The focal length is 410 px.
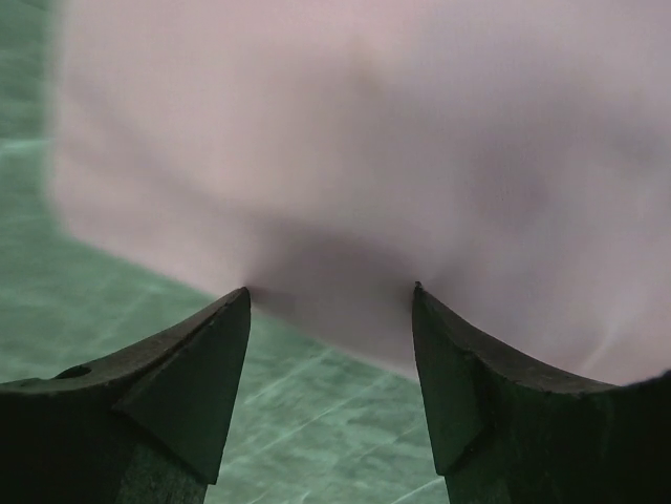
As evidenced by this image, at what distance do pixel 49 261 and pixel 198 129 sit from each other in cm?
9.3

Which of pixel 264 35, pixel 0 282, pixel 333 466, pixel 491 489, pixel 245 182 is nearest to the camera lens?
pixel 491 489

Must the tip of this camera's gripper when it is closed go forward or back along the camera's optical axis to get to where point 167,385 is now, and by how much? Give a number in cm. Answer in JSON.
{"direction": "back", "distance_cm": 6.8}

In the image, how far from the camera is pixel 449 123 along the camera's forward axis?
139 mm

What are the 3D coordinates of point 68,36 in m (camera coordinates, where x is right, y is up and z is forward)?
(-0.092, 0.071, 0.136)

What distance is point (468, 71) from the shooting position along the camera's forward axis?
0.435 ft

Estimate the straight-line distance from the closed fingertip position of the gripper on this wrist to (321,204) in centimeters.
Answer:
3.6

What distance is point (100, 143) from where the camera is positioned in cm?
15.1

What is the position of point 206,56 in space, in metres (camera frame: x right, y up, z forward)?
(-0.046, 0.064, 0.136)

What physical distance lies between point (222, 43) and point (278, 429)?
0.585ft

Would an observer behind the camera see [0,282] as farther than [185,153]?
Yes

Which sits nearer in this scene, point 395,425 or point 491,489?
point 491,489

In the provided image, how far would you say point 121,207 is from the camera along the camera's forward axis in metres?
0.162

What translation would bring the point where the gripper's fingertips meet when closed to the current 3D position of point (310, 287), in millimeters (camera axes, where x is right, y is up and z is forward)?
(-8, 3, 23)

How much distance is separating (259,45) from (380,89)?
4.2 cm

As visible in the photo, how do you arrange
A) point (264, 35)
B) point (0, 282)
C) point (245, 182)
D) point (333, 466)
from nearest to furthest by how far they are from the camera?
point (264, 35)
point (245, 182)
point (0, 282)
point (333, 466)

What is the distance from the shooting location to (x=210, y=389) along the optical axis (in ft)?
0.349

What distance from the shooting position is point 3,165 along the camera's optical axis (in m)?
0.157

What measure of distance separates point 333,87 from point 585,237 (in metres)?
0.111

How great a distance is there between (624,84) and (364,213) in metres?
0.096

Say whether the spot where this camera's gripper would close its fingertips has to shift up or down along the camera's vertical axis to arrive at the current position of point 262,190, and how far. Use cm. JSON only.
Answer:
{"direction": "up", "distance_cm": 4.1}

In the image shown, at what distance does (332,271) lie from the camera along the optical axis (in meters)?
0.167

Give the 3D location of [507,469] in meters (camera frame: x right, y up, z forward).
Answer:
(0.026, -0.035, 0.066)

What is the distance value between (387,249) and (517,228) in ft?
0.164

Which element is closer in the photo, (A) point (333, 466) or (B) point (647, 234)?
(B) point (647, 234)

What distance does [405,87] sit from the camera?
135mm

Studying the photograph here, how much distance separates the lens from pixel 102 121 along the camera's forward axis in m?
0.148
